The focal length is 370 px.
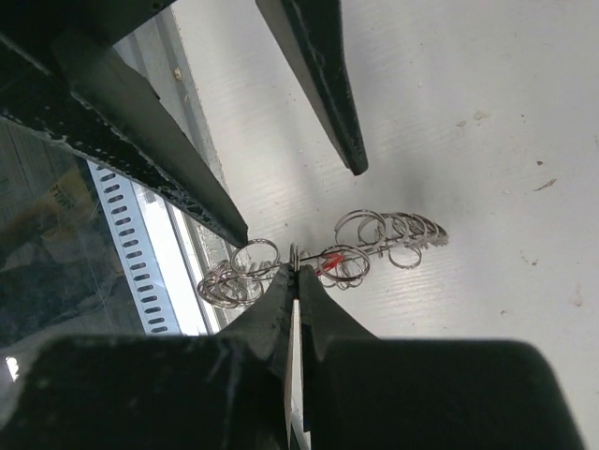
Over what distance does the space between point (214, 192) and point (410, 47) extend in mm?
217

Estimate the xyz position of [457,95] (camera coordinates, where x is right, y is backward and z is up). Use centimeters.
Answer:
(11.2, -26.0, 9.5)

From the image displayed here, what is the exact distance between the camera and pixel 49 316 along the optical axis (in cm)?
37.6

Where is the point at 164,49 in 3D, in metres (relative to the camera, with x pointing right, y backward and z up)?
(-0.116, -0.307, 0.152)

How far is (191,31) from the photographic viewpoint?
298 millimetres

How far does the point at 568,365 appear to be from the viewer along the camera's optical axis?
0.270 meters

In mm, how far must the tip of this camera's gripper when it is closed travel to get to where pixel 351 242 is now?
149

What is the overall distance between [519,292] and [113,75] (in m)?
0.290

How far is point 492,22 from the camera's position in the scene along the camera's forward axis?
9.78 inches

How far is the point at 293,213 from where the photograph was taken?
0.300 meters

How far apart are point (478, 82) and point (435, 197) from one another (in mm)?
85

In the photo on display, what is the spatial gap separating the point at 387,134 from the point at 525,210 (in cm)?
11.4

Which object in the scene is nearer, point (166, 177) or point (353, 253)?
point (166, 177)

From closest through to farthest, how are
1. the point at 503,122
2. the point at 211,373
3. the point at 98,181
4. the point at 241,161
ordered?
the point at 211,373, the point at 503,122, the point at 241,161, the point at 98,181

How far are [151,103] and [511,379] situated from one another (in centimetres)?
11.0

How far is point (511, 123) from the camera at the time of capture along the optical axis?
0.255m

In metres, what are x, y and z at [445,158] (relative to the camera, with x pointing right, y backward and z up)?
(0.106, -0.268, 0.051)

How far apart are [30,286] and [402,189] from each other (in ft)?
1.260

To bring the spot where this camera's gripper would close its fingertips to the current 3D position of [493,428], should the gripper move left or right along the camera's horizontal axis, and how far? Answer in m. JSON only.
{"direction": "right", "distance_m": 0.017}

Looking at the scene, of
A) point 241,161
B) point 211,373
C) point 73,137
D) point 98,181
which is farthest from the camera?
point 98,181

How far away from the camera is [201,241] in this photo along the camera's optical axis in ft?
1.067

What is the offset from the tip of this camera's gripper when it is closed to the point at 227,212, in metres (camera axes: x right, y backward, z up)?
(-0.022, 0.031, 0.023)

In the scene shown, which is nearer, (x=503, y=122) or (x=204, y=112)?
(x=503, y=122)

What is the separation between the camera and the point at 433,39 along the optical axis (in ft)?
0.847

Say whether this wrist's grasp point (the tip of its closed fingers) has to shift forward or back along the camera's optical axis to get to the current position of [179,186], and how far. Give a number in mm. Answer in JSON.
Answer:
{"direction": "back", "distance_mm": 54}

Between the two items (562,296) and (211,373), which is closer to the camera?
(211,373)

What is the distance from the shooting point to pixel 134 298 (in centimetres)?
34.9
